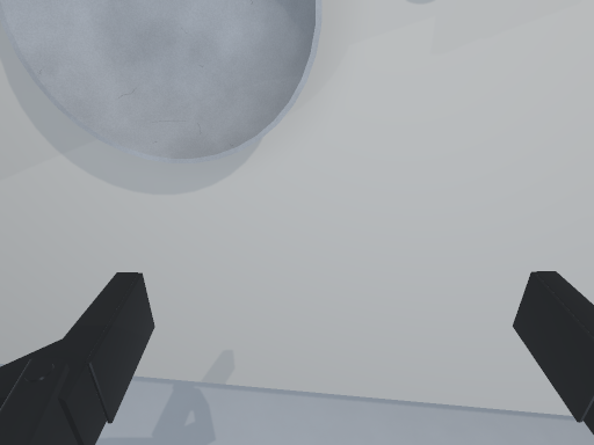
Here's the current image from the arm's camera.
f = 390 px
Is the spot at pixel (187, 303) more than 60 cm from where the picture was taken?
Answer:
nope
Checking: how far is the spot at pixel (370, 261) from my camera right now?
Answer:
Relative to the camera, the spot at pixel (370, 261) sits at a depth of 29.9 cm.
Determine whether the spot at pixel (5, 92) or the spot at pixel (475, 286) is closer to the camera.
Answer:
Of the spot at pixel (5, 92) and the spot at pixel (475, 286), the camera is closer to the spot at pixel (5, 92).
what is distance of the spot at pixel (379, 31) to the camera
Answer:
In this image, the depth of the spot at pixel (379, 31) is roughly 22.1 cm.
